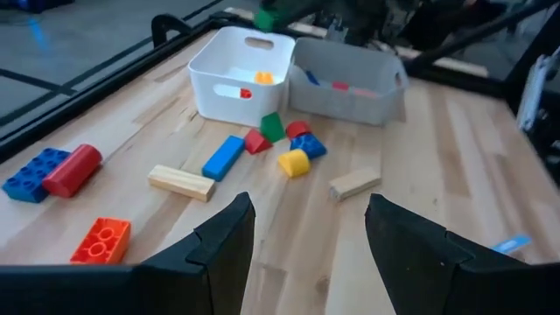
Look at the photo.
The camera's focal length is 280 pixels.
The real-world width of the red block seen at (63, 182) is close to 3.0 cm.
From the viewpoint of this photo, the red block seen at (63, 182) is 30.0 cm away.
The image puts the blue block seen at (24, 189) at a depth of 29.3 cm.
